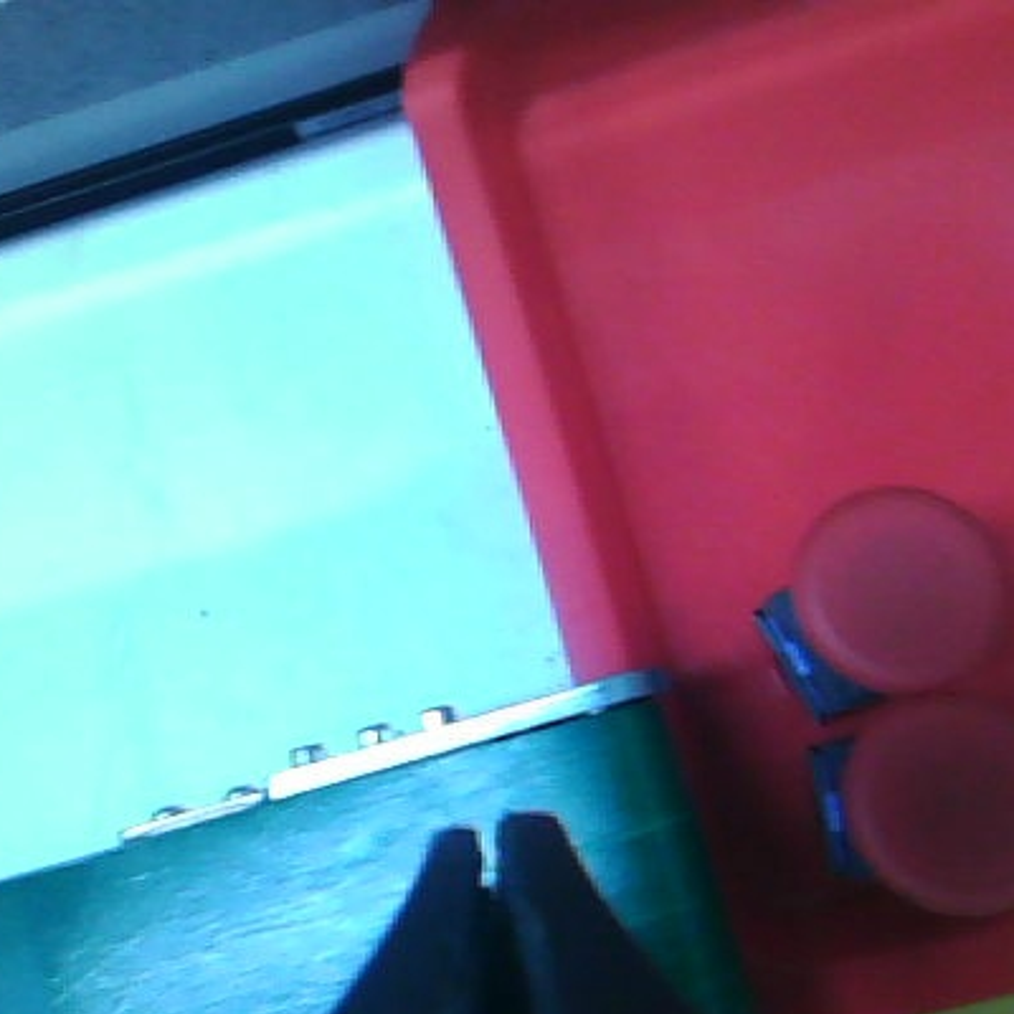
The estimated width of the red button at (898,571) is 3.6cm.
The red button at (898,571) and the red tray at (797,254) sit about 12.3cm from each other.
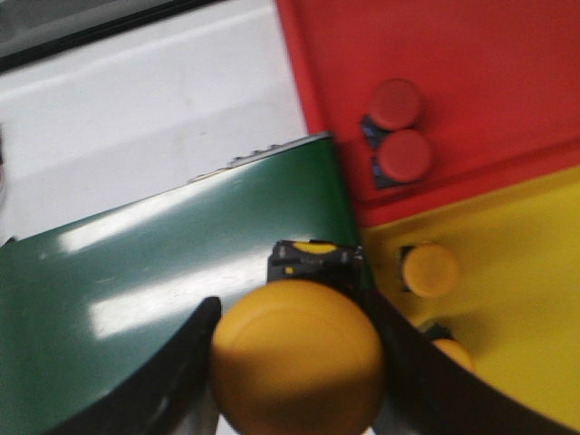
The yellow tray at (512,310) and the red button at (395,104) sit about 19.7cm from each other.
